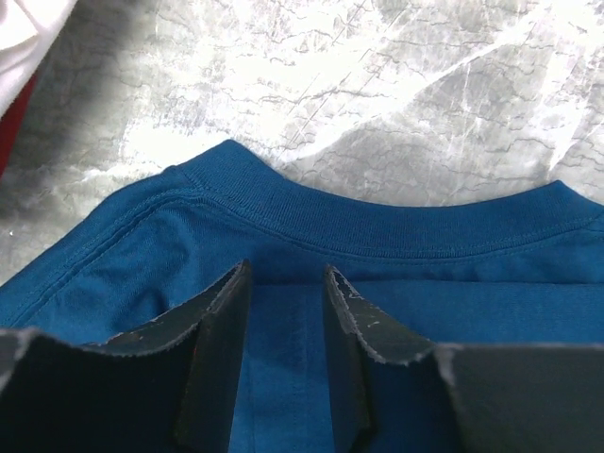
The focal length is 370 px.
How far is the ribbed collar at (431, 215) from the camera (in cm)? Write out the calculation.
Real size ≈ 15.9 cm
Opposite edges: (197, 186), (567, 232)
Size in pixels = √((567 − 197)² + (232 − 186)²) = 373 px
Depth = focal length × real size / size in pixels = 370 × 15.9 / 373 = 15.8 cm
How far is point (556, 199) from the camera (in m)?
0.161
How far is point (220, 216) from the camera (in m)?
0.152
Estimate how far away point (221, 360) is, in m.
0.099
